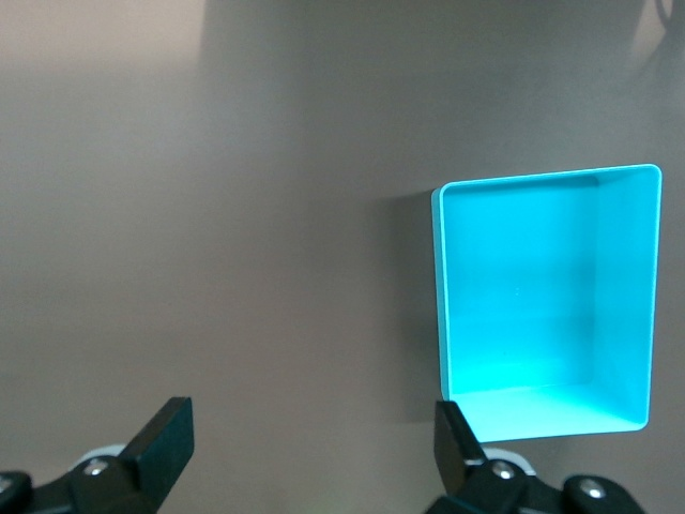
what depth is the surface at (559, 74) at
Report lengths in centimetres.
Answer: 52.0 cm or so.
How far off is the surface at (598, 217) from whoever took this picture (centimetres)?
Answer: 55.1 cm.
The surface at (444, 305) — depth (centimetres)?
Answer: Approximately 51.9 cm.
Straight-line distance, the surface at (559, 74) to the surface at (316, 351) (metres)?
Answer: Estimated: 0.488 m.
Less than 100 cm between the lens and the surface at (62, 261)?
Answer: Yes.
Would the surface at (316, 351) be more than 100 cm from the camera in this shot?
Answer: No.
